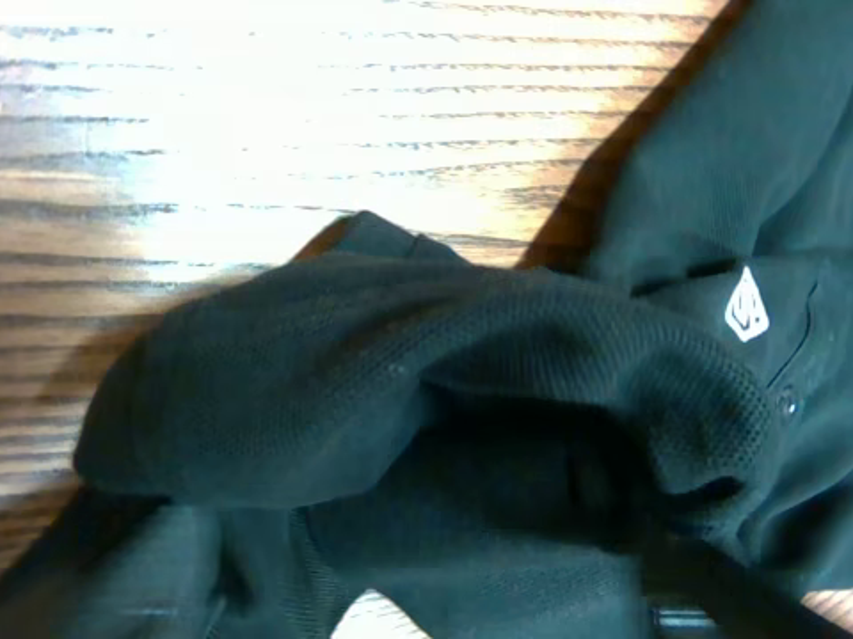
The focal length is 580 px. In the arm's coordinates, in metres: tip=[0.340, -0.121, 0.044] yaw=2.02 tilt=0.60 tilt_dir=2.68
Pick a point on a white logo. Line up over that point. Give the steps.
White logo: at (747, 306)
Where the gripper would land: (312, 435)
Error right in the picture ≈ 0.130 m
Error up in the picture ≈ 0.031 m
Picture right, in the arm's axes = (cos(yaw), sin(yaw)) = (cos(2.02), sin(2.02)) = (-0.434, 0.901)
Picture up, in the arm's axes = (-sin(yaw), cos(yaw)) = (-0.901, -0.434)
Move = error right × picture right + error up × picture up = 0.130 × (-0.434, 0.901) + 0.031 × (-0.901, -0.434) = (-0.084, 0.104) m
Target = tip + move = (0.340, -0.121) + (-0.084, 0.104) = (0.256, -0.017) m
Length of the move = √((-0.084)² + 0.104²) = 0.134 m
Lined up already (within 0.02 m)? 0.134 ≥ 0.02, so no
